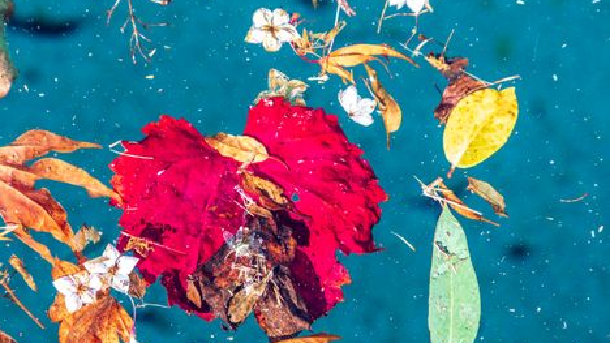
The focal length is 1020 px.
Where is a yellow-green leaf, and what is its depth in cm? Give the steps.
Position in the image: (480, 127)
Opposite edges: (450, 161), (512, 88)
Size in the image = √((512 − 450)² + (161 − 88)²) = 96 px
True size ≈ 4.6 cm
Distance from the camera = focal length × true size / size in the image = 1020 × 4.6 / 96 = 48.9 cm
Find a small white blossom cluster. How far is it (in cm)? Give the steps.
Position in the image: (97, 278)
Opposite edges: (64, 296), (136, 257)
Size in the image = √((136 − 64)² + (296 − 257)²) = 82 px
True size ≈ 3.9 cm
Distance from the camera = focal length × true size / size in the image = 1020 × 3.9 / 82 = 48.5 cm
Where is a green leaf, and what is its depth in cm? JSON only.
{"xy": [451, 295], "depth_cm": 49.5}
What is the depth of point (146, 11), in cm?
49.0
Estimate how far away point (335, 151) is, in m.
0.486
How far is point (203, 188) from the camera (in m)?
0.481
